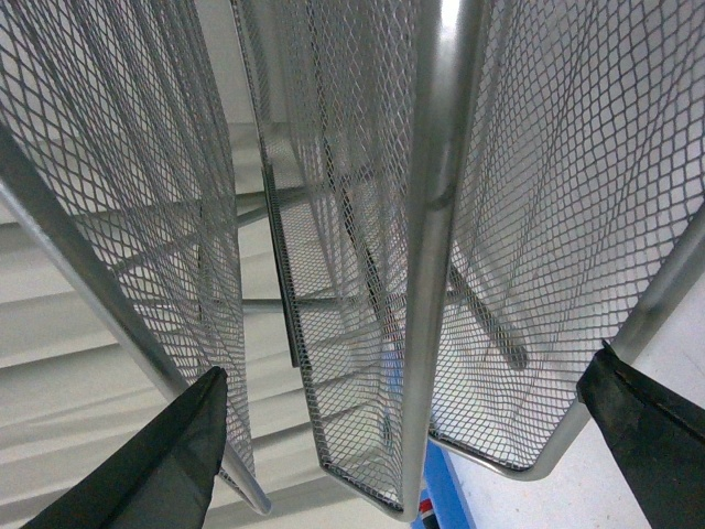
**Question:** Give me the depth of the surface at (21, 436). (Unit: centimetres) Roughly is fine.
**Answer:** Approx. 57 cm.

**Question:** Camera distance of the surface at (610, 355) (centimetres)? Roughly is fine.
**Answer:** Approx. 9 cm.

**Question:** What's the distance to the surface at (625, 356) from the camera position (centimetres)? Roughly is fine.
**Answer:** Approx. 11 cm.

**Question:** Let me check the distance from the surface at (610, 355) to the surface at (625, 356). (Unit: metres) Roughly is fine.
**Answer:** Approx. 0.03 m.

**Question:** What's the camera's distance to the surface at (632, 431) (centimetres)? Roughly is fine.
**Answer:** Approx. 8 cm.

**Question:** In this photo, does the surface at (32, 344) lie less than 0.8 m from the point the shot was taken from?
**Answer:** Yes.

